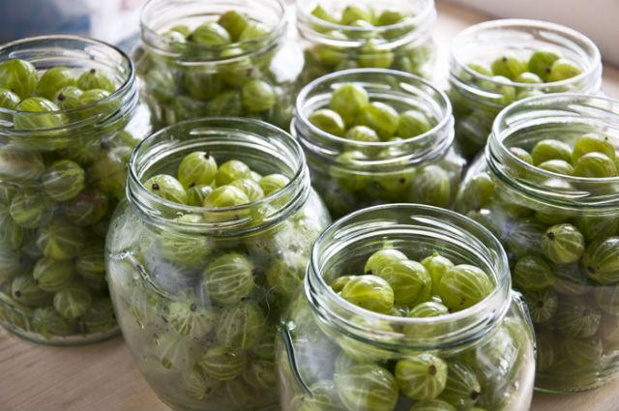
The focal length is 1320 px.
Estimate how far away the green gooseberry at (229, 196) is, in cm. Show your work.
Opposite edges: (203, 204), (249, 201)
Real size ≈ 2.0 cm
Size in pixels = √((249 - 203)² + (204 - 201)²) = 46 px
Distance = focal length · real size / size in pixels = 1320 · 2.0 / 46 = 57.4 cm
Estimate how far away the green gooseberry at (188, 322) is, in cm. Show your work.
Opposite edges: (166, 318), (215, 318)
Real size ≈ 2.2 cm
Size in pixels = 215 - 166 = 49 px
Distance = focal length · real size / size in pixels = 1320 · 2.2 / 49 = 59.3 cm
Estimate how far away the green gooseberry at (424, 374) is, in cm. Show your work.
Opposite edges: (394, 375), (447, 375)
Real size ≈ 2.1 cm
Size in pixels = 447 - 394 = 53 px
Distance = focal length · real size / size in pixels = 1320 · 2.1 / 53 = 52.3 cm
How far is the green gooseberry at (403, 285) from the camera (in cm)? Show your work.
Opposite edges: (392, 262), (417, 304)
Real size ≈ 2.0 cm
Size in pixels = √((417 - 392)² + (304 - 262)²) = 49 px
Distance = focal length · real size / size in pixels = 1320 · 2.0 / 49 = 53.9 cm
